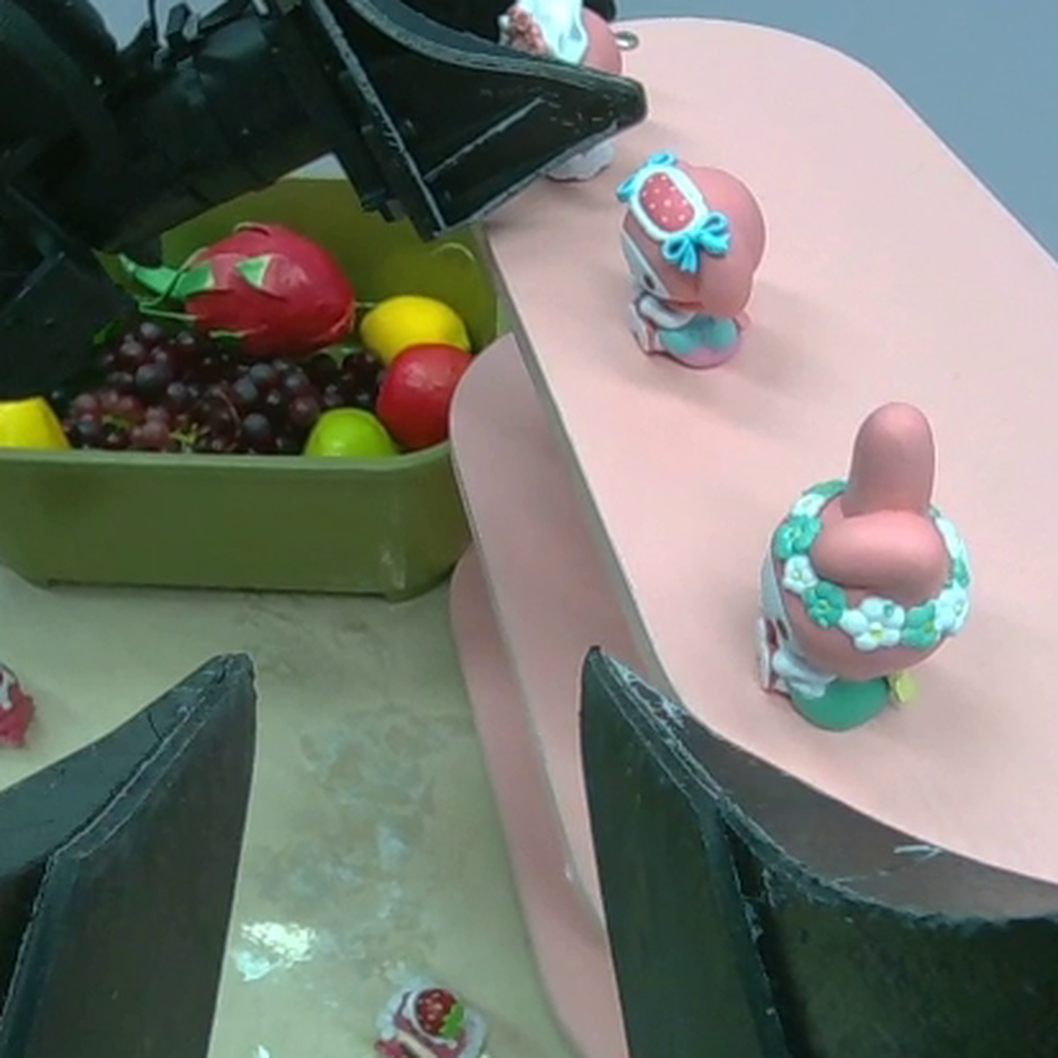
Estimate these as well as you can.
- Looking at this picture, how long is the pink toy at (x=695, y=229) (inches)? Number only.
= 2.4
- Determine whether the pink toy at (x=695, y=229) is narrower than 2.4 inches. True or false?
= true
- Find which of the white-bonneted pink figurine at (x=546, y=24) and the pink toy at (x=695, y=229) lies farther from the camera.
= white-bonneted pink figurine
